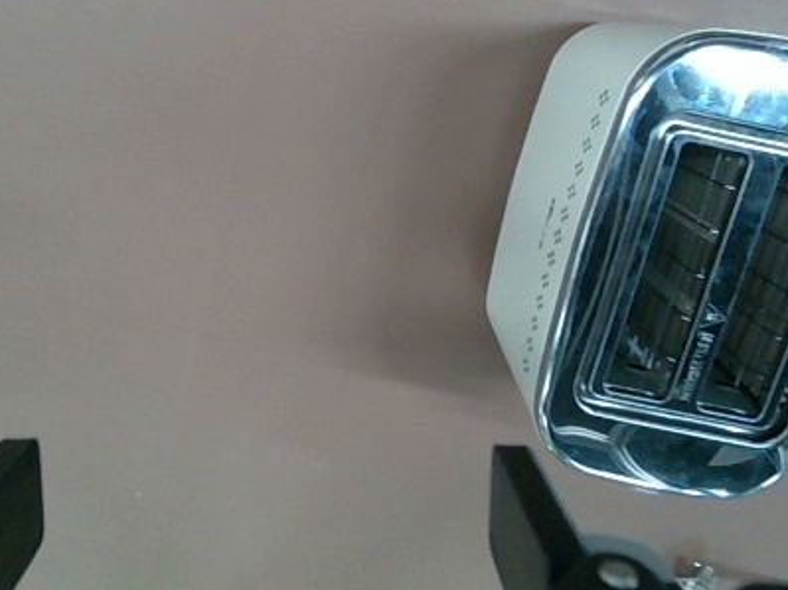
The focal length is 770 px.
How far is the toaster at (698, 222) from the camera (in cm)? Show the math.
Physical size: about 24.5 cm
Edges: (620, 479), (757, 34)
Apparent size = sqrt((757 - 620)^2 + (479 - 34)^2) = 466 px
Depth = focal length * physical size / apparent size = 770 * 24.5 / 466 = 40.5 cm
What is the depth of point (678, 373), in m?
0.409
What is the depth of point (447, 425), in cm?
61.0
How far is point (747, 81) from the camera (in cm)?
36.5
